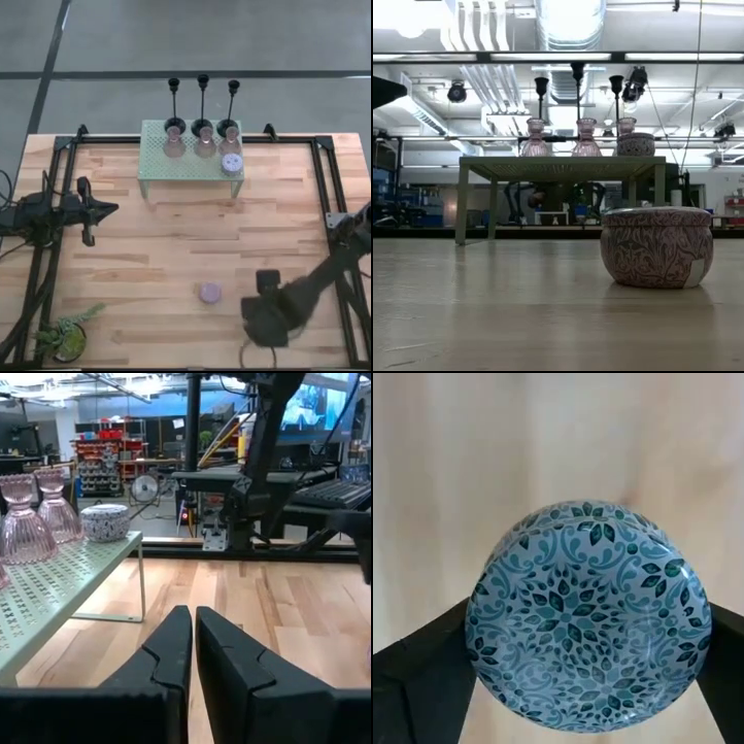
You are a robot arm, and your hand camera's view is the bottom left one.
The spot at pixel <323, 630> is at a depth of 496 millimetres.
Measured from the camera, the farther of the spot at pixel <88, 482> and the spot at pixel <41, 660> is the spot at pixel <88, 482>.
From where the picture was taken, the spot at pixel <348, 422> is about 1329 millimetres away.
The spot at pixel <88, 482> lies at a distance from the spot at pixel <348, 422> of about 3292 millimetres.
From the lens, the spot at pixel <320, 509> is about 987 millimetres away.
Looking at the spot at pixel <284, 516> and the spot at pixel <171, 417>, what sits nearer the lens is the spot at pixel <284, 516>.
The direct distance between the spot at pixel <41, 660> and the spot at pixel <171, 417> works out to 3984 millimetres.
